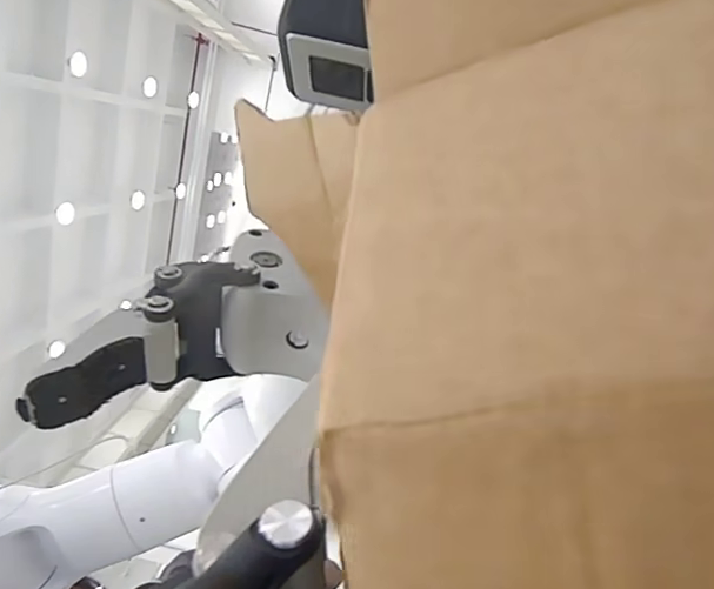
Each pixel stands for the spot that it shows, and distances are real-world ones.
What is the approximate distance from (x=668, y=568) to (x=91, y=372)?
0.538 ft

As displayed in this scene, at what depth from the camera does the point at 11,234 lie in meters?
5.313

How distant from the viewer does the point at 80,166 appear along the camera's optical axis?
6.052 metres

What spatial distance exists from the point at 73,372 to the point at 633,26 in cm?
16.1

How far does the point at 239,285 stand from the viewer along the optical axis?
0.197 m

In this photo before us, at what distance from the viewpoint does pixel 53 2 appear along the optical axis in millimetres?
5410

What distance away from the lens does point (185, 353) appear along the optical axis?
0.654ft

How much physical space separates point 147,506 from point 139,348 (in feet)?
1.382

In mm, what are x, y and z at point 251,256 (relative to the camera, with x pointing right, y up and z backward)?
(-41, 13, -213)

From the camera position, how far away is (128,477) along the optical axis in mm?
539

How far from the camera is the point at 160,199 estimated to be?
7.388 meters

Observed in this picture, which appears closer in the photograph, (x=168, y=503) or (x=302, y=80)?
(x=302, y=80)

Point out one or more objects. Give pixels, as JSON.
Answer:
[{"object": "creased cardboard panel", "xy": [700, 382]}]

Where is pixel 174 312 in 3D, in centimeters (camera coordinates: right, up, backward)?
(-6.1, -0.6, -18.7)

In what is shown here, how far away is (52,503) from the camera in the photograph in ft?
1.681

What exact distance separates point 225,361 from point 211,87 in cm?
802.5
